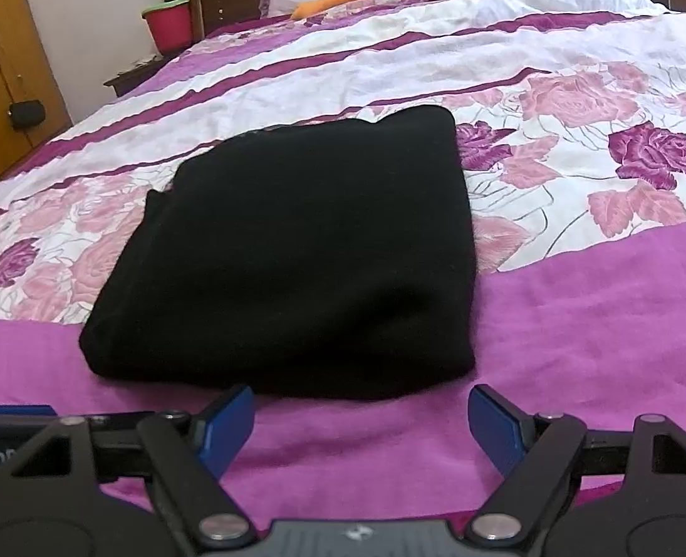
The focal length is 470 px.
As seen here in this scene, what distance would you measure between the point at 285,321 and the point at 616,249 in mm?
167

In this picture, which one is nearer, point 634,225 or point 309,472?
point 309,472

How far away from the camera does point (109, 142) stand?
24.83 inches

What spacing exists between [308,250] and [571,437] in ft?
0.494

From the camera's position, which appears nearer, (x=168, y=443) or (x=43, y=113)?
(x=168, y=443)

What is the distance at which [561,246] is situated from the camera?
0.221 m

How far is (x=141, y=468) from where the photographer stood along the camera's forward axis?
0.273ft

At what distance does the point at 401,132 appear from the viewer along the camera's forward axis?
0.927 feet

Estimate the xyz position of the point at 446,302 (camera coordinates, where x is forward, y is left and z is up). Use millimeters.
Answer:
(185, -42, -10)

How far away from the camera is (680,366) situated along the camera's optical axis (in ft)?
0.511

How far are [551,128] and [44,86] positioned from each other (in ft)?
9.618

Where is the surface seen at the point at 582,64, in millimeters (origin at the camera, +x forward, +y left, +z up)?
(406, -249, 226)

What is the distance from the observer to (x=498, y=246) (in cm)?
23.3

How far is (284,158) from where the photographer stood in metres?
0.260

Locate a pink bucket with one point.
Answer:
(167, 22)

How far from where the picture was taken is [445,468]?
165mm

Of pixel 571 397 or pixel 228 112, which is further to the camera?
pixel 228 112

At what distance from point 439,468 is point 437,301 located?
67 millimetres
